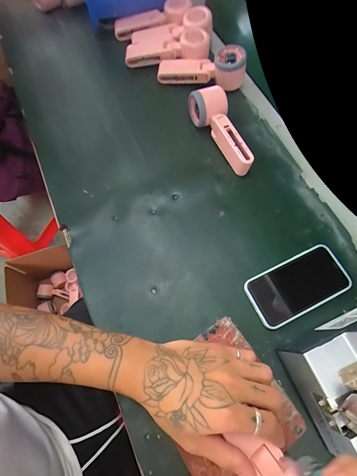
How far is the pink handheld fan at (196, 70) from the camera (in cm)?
49.2
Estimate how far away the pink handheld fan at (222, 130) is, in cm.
44.7
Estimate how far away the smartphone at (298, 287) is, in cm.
37.8
